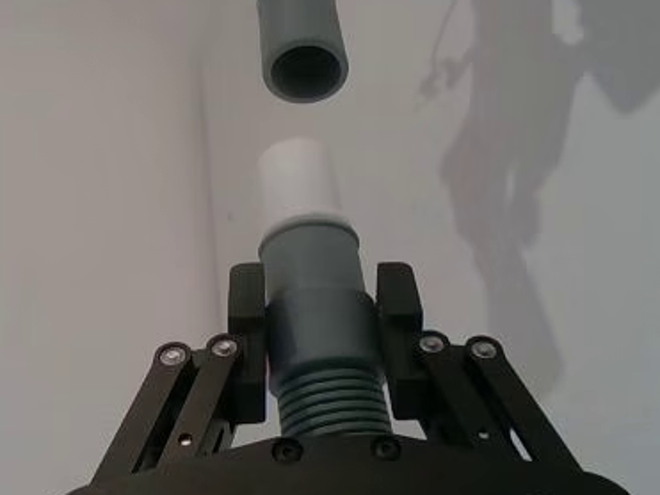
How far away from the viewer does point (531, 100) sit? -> 341 mm
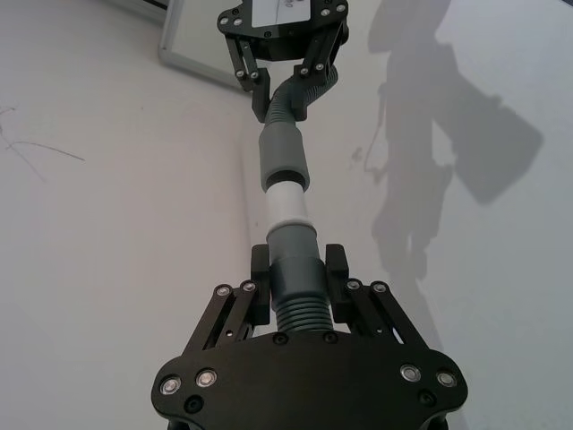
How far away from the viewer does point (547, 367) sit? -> 181 mm
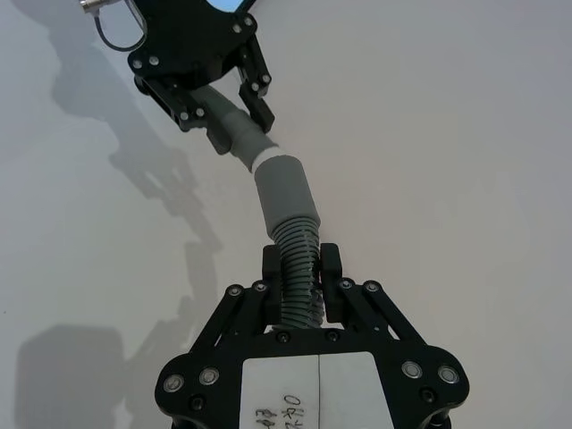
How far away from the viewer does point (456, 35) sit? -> 479 mm
